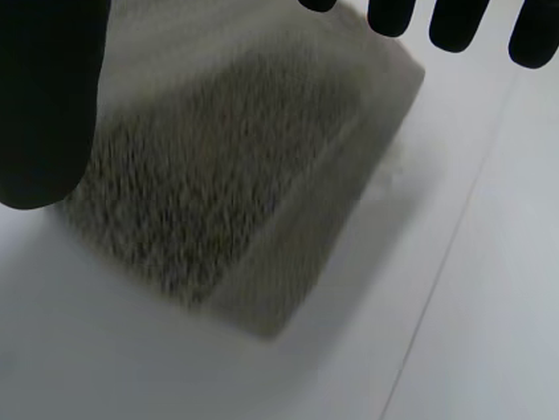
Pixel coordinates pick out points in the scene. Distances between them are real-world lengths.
* **line length pixel [478, 84] to pixel [205, 13]:** 178 millimeters.
* **pixel [314, 133] camera distance:** 217 millimeters.
* **depth to pixel [225, 327]:** 156 millimeters.
* **pixel [478, 84] z distance from camera:** 312 millimeters.
* **est. distance pixel [461, 194] to pixel [444, 345]:** 82 millimeters.
* **d(pixel [225, 327], pixel [314, 133]):** 95 millimeters.
* **more distant of pixel [66, 252] / pixel [461, 194]:** Pixel [461, 194].
